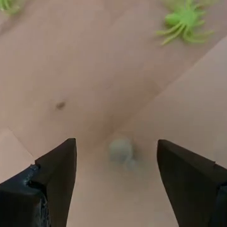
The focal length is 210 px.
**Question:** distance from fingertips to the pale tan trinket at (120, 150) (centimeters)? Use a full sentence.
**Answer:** The pale tan trinket at (120, 150) sits 1.3 centimeters from the gripper's fingertips.

